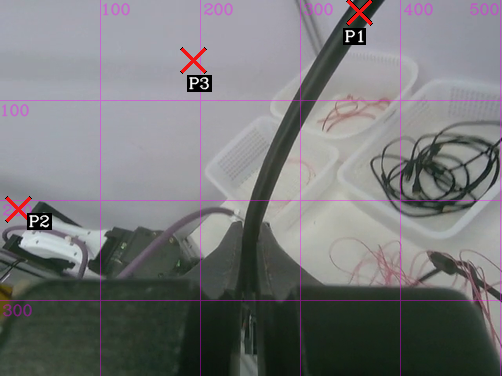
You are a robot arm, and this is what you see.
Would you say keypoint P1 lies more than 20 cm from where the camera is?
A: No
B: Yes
A

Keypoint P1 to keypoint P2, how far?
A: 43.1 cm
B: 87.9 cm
B

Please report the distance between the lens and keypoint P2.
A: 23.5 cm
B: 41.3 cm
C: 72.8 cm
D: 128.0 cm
C

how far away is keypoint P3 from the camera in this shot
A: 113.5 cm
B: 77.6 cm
B

